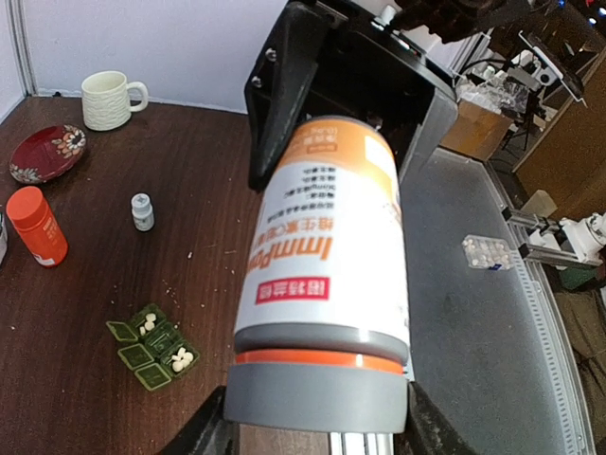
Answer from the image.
### At what distance from the camera does pixel (172, 67) appear?
593mm

### Pixel (213, 136) vs pixel (559, 108), which is nearer the lens?
Pixel (213, 136)

### How far away does pixel (549, 379) sit from the point where this was shot?
453mm

### So how far away from us is pixel (328, 248) in this picture?
83mm

### depth from camera for pixel (123, 140)
503mm

### Can you tell if pixel (85, 105) is more than 290mm away from the camera?
Yes

